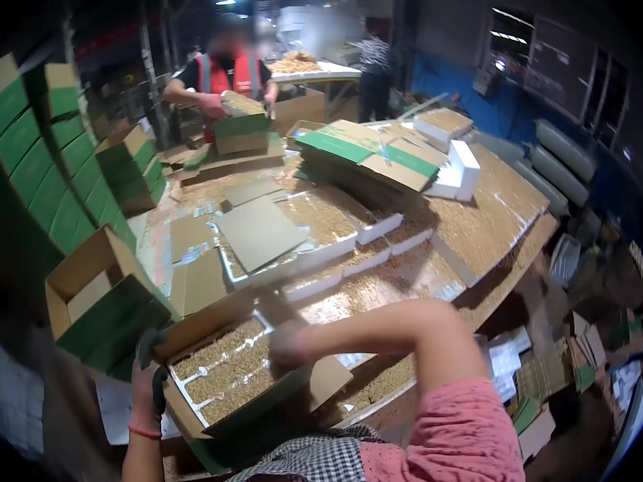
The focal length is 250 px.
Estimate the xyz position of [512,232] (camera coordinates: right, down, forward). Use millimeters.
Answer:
(846, -33, 851)

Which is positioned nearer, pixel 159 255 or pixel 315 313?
pixel 315 313

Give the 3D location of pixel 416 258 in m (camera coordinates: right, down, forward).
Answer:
(0.336, 0.062, 0.831)

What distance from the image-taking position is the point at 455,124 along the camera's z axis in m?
1.232

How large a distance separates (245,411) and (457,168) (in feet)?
3.690

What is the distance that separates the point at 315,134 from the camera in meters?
0.781

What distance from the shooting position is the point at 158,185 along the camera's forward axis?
3.221ft

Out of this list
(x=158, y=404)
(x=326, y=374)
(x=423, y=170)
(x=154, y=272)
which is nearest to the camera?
(x=158, y=404)

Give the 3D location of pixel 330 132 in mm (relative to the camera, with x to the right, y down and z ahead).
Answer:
(33, -371, 789)

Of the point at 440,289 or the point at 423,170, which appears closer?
the point at 423,170

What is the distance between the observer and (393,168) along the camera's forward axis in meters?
0.649

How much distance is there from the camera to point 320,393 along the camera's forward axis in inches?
19.18

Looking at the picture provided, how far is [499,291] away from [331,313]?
70.4 cm

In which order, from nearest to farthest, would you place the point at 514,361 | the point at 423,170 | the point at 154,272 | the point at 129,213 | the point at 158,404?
the point at 158,404 < the point at 423,170 < the point at 154,272 < the point at 129,213 < the point at 514,361

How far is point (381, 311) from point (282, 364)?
0.203 metres

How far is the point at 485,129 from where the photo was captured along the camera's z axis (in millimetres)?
2326

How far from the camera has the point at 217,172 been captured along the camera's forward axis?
3.609 ft

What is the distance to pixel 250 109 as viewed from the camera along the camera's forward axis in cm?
98.4

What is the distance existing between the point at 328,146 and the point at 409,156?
0.253 m

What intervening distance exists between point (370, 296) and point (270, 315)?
351mm

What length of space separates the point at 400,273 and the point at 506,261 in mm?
637

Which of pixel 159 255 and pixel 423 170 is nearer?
pixel 423 170

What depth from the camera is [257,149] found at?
1.131 metres
